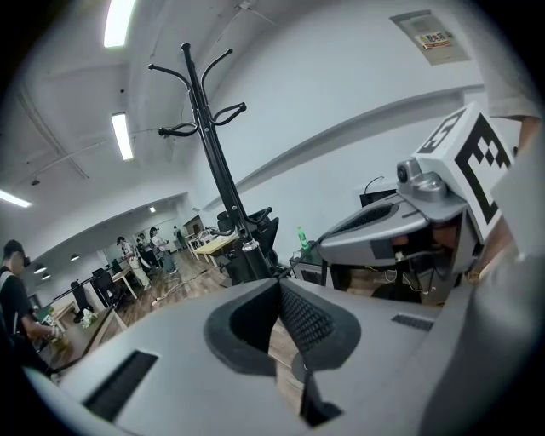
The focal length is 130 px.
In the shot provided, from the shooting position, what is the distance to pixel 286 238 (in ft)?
5.694

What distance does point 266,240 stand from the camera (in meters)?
1.192

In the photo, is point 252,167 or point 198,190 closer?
point 252,167

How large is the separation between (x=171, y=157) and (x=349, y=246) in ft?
13.580

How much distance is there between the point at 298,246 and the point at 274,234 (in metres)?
0.525

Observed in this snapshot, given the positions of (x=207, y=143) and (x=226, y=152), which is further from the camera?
(x=226, y=152)

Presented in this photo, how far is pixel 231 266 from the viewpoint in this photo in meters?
1.349

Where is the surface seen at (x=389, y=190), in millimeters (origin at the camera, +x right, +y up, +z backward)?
(609, 141, -540)

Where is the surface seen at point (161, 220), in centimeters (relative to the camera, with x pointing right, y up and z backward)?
(-427.8, -15.6, -395.3)

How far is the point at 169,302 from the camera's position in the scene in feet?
5.579

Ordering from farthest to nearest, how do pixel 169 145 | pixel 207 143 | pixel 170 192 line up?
pixel 170 192, pixel 169 145, pixel 207 143

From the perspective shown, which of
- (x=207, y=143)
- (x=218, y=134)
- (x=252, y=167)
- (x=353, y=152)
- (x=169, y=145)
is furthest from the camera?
(x=169, y=145)

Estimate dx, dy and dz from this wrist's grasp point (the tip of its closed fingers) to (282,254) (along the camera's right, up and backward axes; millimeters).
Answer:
(112, -518, -1808)

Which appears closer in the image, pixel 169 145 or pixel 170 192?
pixel 169 145

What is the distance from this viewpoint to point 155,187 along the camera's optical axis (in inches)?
103.30

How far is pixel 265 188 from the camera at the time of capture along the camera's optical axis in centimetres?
165.0

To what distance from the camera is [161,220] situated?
12.959 feet

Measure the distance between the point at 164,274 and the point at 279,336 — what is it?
4.264 metres

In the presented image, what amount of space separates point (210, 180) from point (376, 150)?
265.1 cm

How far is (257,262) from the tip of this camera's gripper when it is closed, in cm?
29.1

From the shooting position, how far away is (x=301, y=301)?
0.077m

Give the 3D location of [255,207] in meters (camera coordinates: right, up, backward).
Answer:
(-0.278, 0.143, -1.911)

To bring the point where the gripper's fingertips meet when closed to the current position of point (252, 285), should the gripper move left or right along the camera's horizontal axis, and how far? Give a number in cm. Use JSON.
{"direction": "left", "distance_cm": 2.5}

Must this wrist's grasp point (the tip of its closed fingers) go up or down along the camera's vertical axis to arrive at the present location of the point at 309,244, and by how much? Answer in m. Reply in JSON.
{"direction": "down", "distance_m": 0.243}

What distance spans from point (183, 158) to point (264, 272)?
13.320 ft

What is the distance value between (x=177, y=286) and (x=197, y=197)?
2.288m

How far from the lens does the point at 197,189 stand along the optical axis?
3014 mm
